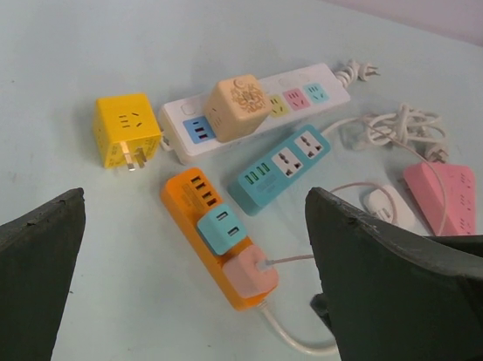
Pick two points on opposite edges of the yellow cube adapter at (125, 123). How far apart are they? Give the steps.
Physical size ≈ 8.4 cm
Opposite edges: (122, 95), (131, 170)
Apparent size = √((131 - 122)² + (170 - 95)²) = 76 px
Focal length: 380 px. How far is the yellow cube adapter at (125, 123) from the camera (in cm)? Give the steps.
Distance from the camera = focal length · physical size / apparent size = 380 · 8.4 / 76 = 42.0 cm
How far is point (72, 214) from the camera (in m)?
0.134
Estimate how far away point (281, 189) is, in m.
0.455
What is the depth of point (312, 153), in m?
0.500
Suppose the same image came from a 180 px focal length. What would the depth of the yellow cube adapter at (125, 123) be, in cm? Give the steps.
Distance from the camera = focal length · physical size / apparent size = 180 · 8.4 / 76 = 19.9 cm
